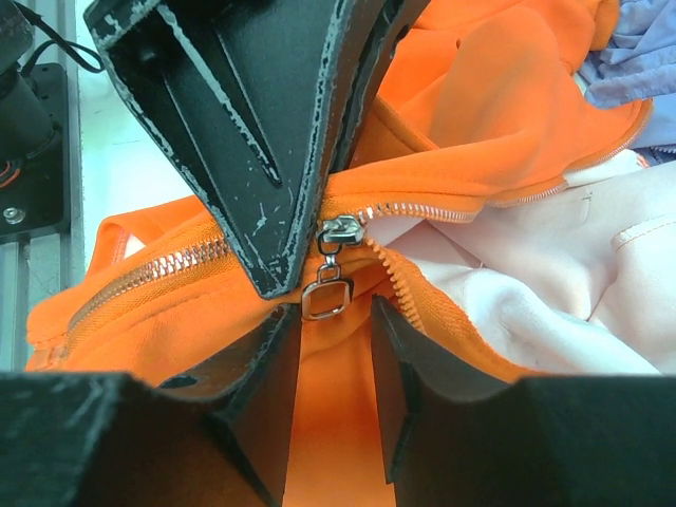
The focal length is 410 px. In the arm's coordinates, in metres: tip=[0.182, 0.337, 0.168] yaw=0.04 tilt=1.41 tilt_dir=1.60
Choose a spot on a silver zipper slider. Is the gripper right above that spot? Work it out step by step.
Silver zipper slider: at (343, 231)
Where the gripper would land: (335, 305)
Offset right in the image ≈ 0.000 m
Offset up in the image ≈ 0.005 m
Image right, in the arm's axes = (cos(yaw), sin(yaw)) = (cos(0.04), sin(0.04)) = (0.999, 0.040)
Image up, in the arm's axes = (-sin(yaw), cos(yaw)) = (-0.040, 0.999)
Move = offset right * image right + offset up * image up = 0.000 * (0.999, 0.040) + 0.005 * (-0.040, 0.999) = (0.000, 0.005) m
Target = tip + move = (0.182, 0.337) + (0.000, 0.005) = (0.182, 0.342) m
Length of the move = sqrt(0.000^2 + 0.005^2) = 0.005 m
Lined up (within 0.02 m)? 0.005 < 0.02, so yes
